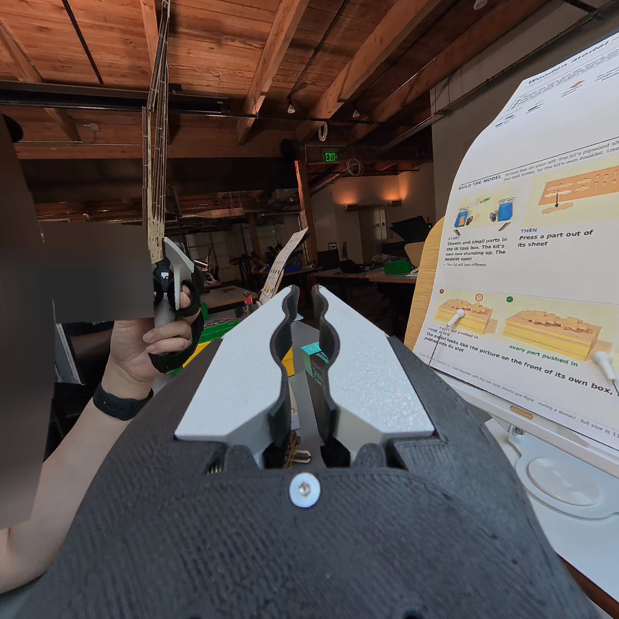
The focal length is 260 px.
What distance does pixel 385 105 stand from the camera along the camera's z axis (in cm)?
467.2

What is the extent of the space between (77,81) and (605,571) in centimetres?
512.0

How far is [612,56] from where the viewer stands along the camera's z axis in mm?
255

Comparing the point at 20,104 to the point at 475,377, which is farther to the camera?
the point at 20,104

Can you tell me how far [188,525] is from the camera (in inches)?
1.80

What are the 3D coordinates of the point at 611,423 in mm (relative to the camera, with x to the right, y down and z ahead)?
(229, 86, 197)

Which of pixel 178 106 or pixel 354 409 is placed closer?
pixel 354 409

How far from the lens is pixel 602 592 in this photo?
22.2 centimetres

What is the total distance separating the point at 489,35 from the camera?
3129 mm

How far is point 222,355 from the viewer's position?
0.09 meters

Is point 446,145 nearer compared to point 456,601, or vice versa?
point 456,601

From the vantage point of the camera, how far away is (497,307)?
0.932ft

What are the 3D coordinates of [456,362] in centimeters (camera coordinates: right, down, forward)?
(17.9, 6.4, 31.6)

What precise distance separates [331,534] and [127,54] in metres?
4.46

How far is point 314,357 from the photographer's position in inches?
14.96

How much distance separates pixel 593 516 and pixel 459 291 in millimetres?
267

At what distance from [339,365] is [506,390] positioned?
10.56 inches

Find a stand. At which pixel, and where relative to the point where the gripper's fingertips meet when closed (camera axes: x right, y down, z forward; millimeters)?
(426, 273), offset (174, -40, 231)

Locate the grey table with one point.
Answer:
(301, 338)
